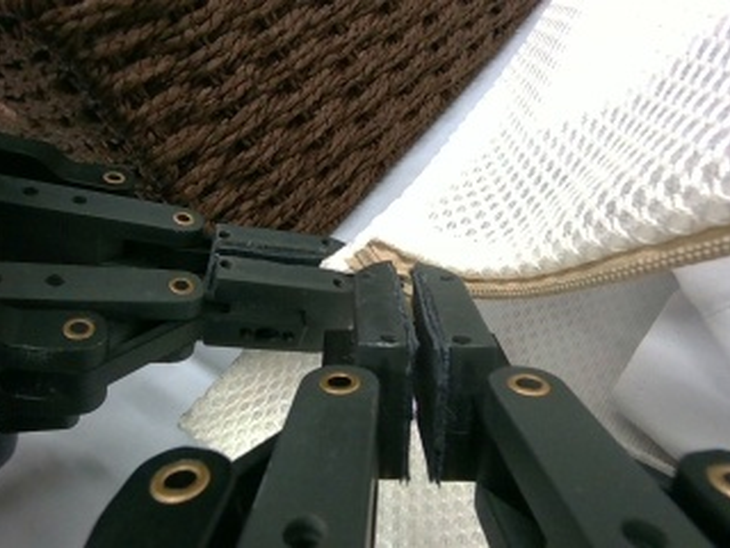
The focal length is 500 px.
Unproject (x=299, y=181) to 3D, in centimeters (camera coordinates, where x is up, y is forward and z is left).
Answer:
(3.4, 18.3, 2.4)

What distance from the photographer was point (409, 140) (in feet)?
0.722

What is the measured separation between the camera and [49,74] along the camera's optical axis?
0.131m

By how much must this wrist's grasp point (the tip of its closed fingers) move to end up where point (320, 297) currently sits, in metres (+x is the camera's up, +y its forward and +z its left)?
(0.001, 0.004, 0.018)

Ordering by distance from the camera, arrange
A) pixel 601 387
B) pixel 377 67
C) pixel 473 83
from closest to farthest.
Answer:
pixel 601 387
pixel 377 67
pixel 473 83

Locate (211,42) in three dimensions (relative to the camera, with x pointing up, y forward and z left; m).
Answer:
(0.066, 0.139, 0.044)

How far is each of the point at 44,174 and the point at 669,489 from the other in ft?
0.440

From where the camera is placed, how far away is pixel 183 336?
4.21 inches

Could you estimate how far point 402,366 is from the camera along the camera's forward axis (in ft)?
0.245

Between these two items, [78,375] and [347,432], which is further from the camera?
[78,375]

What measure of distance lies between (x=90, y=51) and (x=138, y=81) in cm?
1.3

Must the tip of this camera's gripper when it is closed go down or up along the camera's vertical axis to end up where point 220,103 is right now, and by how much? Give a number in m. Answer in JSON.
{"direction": "up", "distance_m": 0.057}

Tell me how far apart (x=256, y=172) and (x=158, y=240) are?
0.192 feet

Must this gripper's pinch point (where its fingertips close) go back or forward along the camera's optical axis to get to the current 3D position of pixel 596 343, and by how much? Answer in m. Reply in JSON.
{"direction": "forward", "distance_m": 0.033}

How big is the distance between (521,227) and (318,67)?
4.35 inches

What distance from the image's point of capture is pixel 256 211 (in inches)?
6.81

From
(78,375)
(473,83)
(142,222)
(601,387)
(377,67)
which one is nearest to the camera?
(78,375)

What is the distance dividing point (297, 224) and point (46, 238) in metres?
0.090

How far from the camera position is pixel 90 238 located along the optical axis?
11.4 centimetres

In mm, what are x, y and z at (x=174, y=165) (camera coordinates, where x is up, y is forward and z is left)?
(32, 145, 56)

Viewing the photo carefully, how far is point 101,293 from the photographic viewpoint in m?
0.095

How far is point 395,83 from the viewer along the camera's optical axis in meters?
0.200

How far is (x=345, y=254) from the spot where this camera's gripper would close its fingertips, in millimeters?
16

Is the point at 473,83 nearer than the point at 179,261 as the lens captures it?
No

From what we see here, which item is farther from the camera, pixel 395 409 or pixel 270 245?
pixel 270 245

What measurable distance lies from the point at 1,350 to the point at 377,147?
0.509ft

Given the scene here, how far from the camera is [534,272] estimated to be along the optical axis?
0.086 meters
